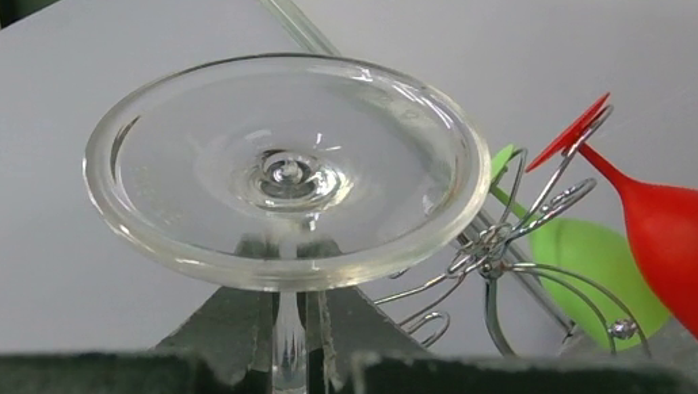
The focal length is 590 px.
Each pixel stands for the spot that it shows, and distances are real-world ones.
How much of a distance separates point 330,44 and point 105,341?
0.592 m

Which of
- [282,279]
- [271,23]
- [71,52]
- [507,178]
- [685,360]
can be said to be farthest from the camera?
[271,23]

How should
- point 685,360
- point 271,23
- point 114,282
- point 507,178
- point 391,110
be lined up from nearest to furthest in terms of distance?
point 391,110
point 507,178
point 685,360
point 114,282
point 271,23

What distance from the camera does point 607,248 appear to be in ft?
1.526

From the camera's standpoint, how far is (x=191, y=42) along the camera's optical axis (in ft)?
3.019

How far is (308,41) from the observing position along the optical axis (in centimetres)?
97.4

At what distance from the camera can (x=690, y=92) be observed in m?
0.678

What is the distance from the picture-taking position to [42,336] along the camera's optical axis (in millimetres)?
710

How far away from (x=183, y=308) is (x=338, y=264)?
0.753m

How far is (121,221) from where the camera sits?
0.298 ft

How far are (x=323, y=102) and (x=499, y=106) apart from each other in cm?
78.4

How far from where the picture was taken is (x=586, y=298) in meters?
0.470

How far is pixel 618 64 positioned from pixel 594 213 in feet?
0.789

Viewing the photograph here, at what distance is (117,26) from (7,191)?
30.6 cm

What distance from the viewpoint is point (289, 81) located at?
12.0cm

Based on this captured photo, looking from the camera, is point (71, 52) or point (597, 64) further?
point (71, 52)

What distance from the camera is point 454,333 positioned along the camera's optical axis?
3.125 feet

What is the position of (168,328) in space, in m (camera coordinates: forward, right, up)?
(0.776, -0.244, -0.177)

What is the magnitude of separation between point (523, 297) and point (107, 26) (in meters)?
0.811

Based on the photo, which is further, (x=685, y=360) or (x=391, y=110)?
(x=685, y=360)

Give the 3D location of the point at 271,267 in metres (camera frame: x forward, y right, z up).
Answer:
(0.088, -0.012, -0.011)

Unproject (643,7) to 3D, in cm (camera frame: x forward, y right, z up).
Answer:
(65.5, 31.7, 20.6)

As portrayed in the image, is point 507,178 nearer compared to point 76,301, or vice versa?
point 507,178
